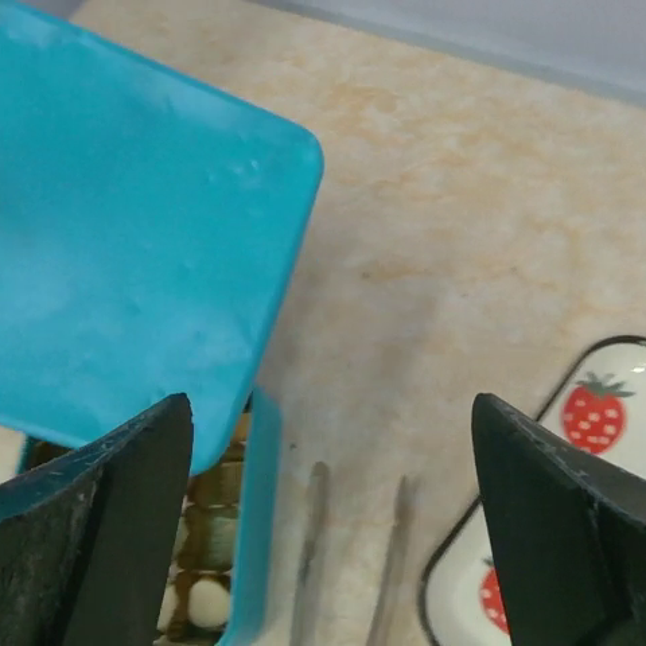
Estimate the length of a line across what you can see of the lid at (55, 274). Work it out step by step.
True span ≈ 17.3 cm
Opposite edges: (0, 422), (137, 57)
Span in pixels = √((137 − 0)² + (422 − 57)²) = 390 px
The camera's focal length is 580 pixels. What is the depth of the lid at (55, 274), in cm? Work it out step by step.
Depth = focal length × true span / span in pixels = 580 × 17.3 / 390 = 25.7 cm
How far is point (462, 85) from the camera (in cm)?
58.5
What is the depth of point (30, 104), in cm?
25.4
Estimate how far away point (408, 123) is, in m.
0.57
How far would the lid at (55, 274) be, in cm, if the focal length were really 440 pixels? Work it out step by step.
Depth = focal length × true span / span in pixels = 440 × 17.3 / 390 = 19.5 cm
